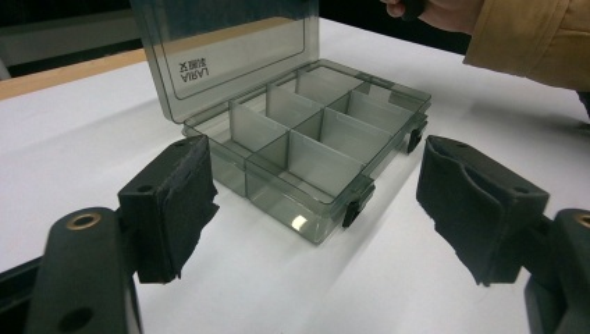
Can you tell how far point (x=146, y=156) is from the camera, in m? Approximately 0.255 m.
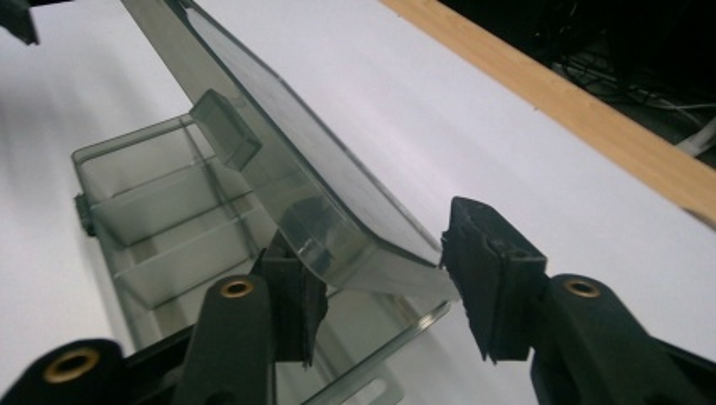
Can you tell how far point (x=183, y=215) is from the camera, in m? Approximately 0.235 m.
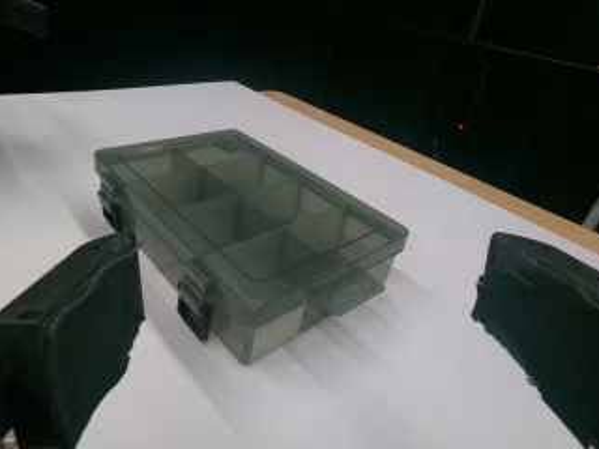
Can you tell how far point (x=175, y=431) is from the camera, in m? Approximately 0.178 m.
